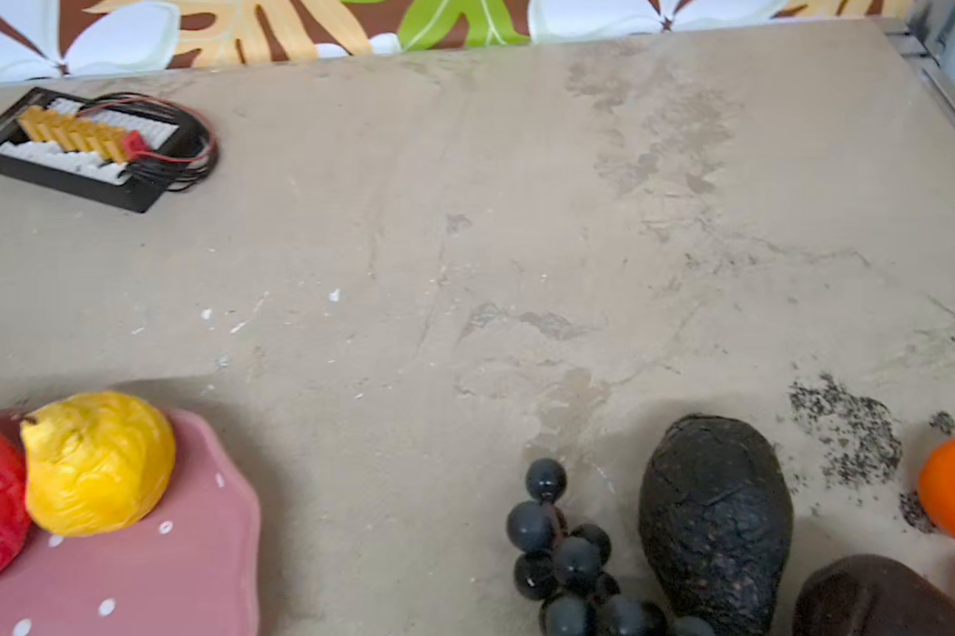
Would a gripper entering from the right border of the photo reach the dark avocado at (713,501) sooner than one entering from the left border?
Answer:
yes
Turned a quarter turn clockwise, would the dark avocado sit above the dark purple fruit at (543,479) in the picture?
Answer:
no
If the image were cropped to keep only x < width / 2, would the yellow pear be cut out?
Answer:
no
Suppose the yellow pear leans over sideways onto the dark purple fruit at (543,479). Which side of the yellow pear should be propped, right or left, camera's view?
Answer:
right
